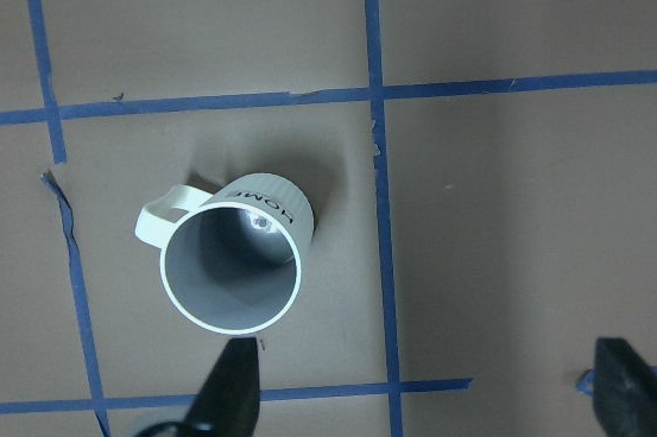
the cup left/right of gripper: left
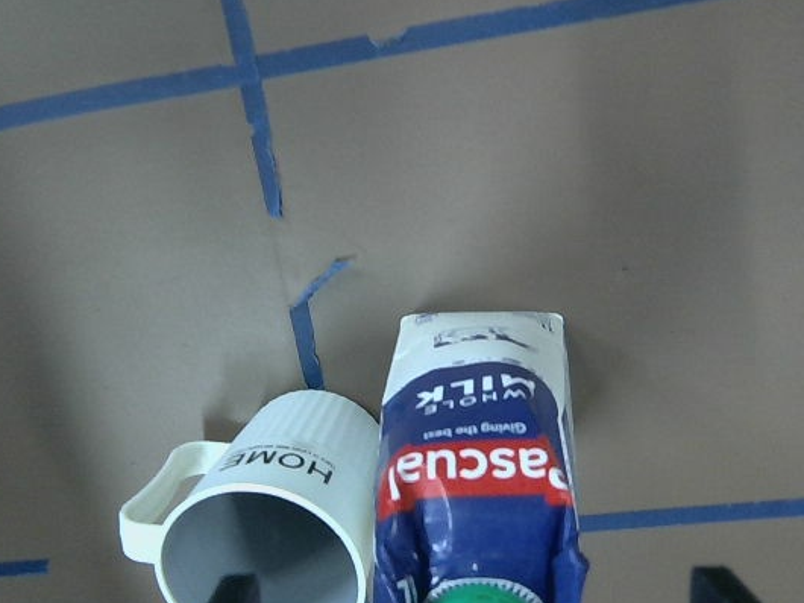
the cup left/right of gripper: left
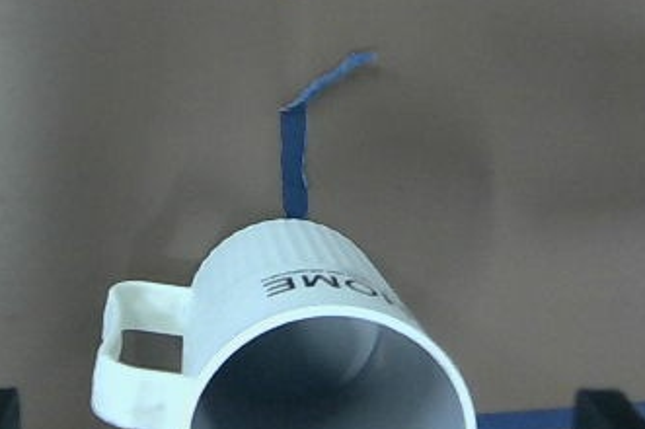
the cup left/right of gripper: right
